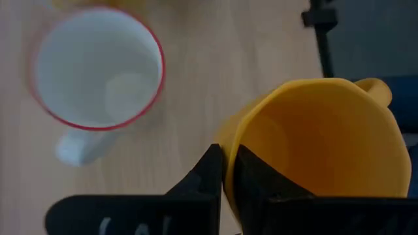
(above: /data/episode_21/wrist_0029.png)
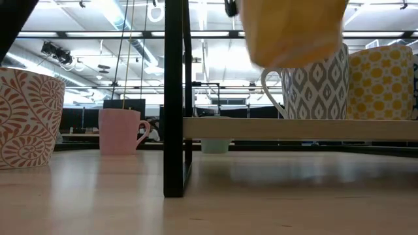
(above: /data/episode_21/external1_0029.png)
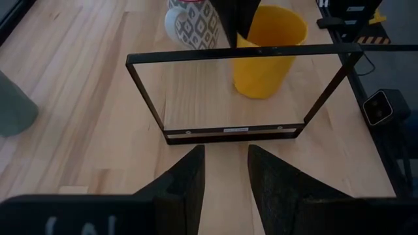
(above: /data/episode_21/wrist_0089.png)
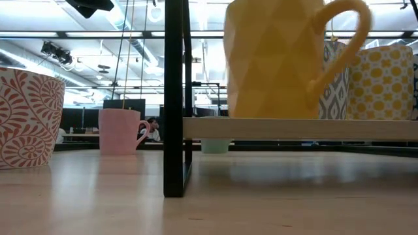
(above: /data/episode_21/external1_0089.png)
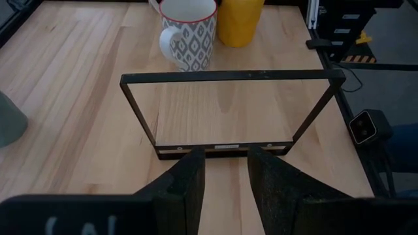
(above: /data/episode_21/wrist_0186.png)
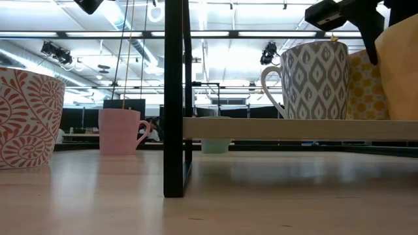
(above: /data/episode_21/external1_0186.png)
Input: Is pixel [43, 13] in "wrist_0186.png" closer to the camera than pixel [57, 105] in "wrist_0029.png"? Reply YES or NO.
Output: NO
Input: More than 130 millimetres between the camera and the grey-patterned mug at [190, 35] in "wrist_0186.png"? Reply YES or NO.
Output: YES
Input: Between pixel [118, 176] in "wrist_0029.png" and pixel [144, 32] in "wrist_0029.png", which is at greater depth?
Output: Pixel [118, 176] in "wrist_0029.png"
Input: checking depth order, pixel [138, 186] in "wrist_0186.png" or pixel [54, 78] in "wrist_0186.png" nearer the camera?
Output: Pixel [138, 186] in "wrist_0186.png"
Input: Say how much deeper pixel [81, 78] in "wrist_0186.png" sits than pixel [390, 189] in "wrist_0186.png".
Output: 127 millimetres
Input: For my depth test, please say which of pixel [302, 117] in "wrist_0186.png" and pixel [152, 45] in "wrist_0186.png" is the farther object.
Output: Pixel [152, 45] in "wrist_0186.png"
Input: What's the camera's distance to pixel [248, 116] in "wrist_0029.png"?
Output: 93 millimetres
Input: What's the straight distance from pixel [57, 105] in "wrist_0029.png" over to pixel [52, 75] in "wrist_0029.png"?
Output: 21 millimetres
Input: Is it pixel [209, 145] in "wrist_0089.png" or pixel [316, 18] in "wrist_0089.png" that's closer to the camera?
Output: Pixel [209, 145] in "wrist_0089.png"
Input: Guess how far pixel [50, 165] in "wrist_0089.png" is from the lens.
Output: 319 millimetres
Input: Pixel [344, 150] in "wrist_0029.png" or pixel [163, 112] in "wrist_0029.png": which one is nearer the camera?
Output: Pixel [344, 150] in "wrist_0029.png"
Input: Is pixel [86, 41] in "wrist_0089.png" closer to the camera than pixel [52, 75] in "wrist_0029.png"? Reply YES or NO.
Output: NO
